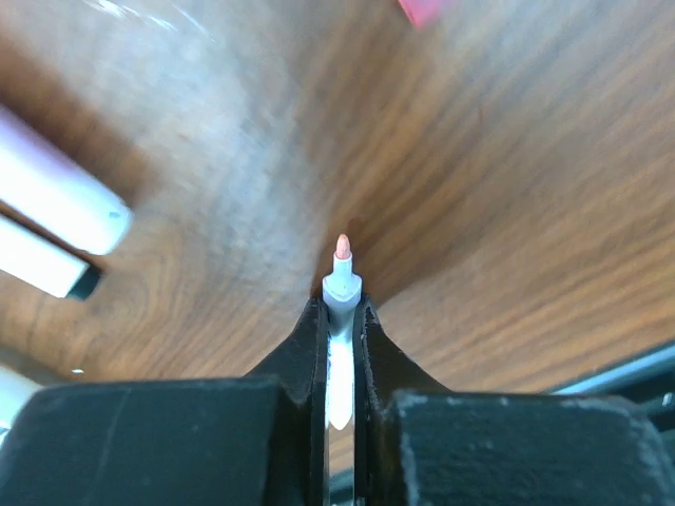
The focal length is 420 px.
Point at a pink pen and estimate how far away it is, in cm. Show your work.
Pixel: (43, 183)
Edges: (26, 216), (71, 159)
Size in the image = sqrt((71 - 26)^2 + (216 - 159)^2) = 73 px
Physical size: about 1.8 cm
Depth = focal length * physical size / size in the image = 420 * 1.8 / 73 = 10.4 cm
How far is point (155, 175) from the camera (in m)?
0.115
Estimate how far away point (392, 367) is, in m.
0.088
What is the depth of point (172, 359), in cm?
17.9
